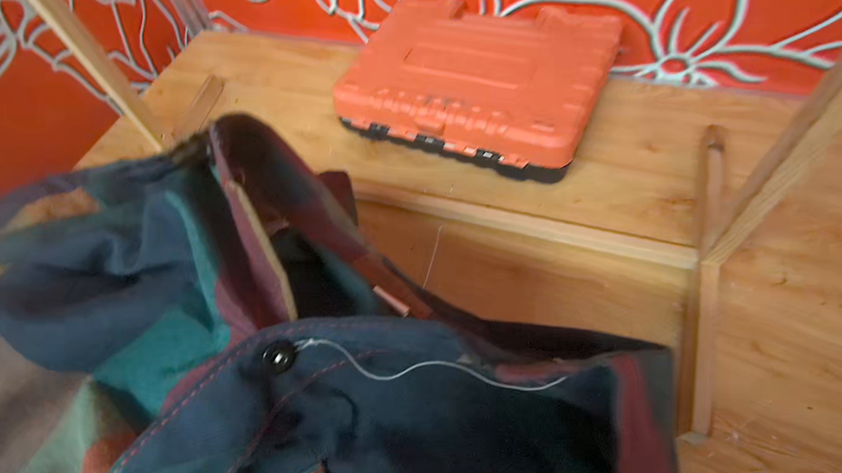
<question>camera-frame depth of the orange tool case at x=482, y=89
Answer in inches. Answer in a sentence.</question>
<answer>The depth of the orange tool case at x=482, y=89 is 16.4 inches.</answer>
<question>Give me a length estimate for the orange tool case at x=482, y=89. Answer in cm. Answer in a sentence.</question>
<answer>Taking its longest dimension, the orange tool case at x=482, y=89 measures about 26.1 centimeters.</answer>
